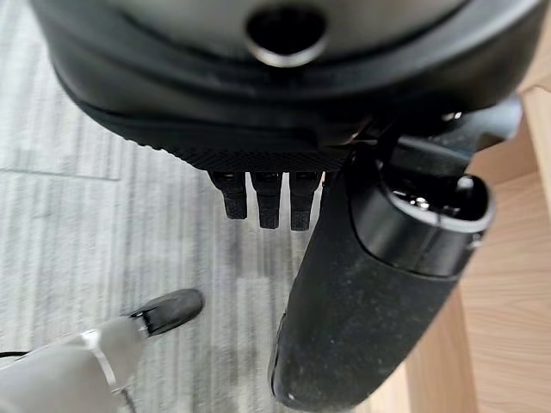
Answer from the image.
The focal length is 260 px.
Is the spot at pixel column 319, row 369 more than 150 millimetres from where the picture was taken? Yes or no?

no

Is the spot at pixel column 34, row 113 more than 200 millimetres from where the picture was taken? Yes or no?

yes

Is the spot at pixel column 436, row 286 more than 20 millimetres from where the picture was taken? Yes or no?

yes

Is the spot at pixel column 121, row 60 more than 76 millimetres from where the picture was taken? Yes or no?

no

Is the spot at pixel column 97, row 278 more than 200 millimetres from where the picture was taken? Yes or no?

yes

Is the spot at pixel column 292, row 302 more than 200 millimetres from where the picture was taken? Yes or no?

no

